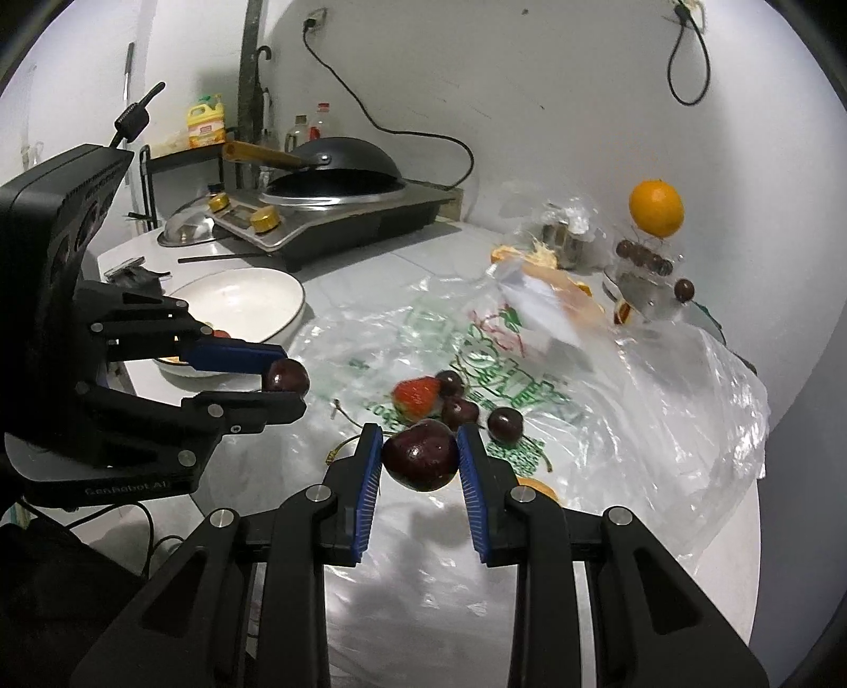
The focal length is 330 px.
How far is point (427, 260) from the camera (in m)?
0.500
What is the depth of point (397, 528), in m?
0.174
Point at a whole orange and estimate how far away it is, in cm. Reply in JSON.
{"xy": [657, 211], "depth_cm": 35.0}
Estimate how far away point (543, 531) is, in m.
0.061
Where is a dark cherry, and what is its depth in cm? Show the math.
Pixel: (504, 421)
Edges: (487, 426), (523, 426)
Size in the image = 523 − 487 = 36 px
Actual size ≈ 2.6 cm
Depth = focal length × actual size ÷ size in the image = 330 × 2.6 ÷ 36 = 23.8 cm
